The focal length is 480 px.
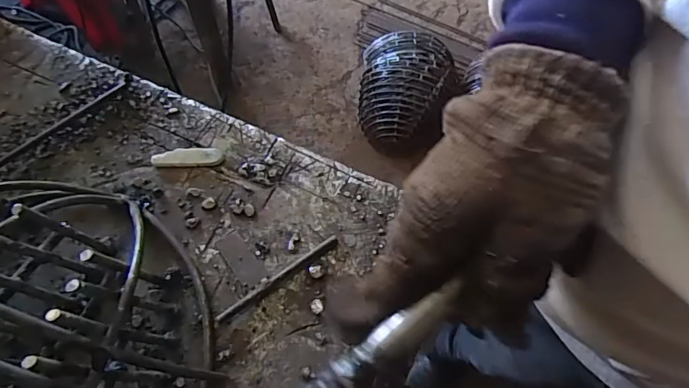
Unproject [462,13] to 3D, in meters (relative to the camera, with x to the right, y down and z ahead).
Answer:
(0.397, -0.609, 1.618)

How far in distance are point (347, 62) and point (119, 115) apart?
1232 mm

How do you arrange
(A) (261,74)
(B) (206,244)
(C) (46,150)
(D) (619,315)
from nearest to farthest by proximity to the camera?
(D) (619,315) → (B) (206,244) → (C) (46,150) → (A) (261,74)

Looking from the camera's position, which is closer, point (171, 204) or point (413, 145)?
point (171, 204)

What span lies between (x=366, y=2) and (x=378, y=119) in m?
0.535

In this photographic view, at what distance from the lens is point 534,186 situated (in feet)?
0.647

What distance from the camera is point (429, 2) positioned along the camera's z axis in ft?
5.388

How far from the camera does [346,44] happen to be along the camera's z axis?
154.8 cm

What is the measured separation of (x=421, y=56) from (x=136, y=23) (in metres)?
0.924

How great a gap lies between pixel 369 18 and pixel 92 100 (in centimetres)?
136.5

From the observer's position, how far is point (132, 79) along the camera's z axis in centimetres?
36.0

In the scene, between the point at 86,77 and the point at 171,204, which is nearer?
the point at 171,204

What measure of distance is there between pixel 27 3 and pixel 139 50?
0.406 metres

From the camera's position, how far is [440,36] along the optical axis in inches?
60.93

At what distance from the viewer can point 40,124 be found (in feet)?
1.162

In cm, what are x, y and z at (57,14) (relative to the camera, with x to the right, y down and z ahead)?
(-97.5, -60.9, 162.9)

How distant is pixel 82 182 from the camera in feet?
1.104

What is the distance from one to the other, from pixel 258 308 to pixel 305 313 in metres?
0.028

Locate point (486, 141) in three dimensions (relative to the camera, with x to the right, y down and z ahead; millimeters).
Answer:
(62, -23, 208)

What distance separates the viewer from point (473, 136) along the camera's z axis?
0.214 metres

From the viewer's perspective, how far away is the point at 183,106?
1.156 feet

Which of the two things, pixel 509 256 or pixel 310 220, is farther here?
pixel 310 220

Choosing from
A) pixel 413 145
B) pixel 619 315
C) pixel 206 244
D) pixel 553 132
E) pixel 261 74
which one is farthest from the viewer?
pixel 261 74
